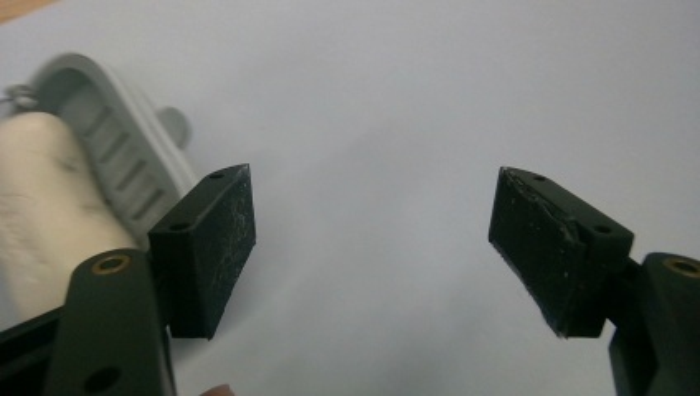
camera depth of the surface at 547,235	0.084 meters
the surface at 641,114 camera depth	0.214 meters
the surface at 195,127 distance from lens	0.206 meters
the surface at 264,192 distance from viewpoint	0.196 meters
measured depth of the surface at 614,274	0.073 meters
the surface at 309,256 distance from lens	0.186 meters
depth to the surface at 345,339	0.174 meters
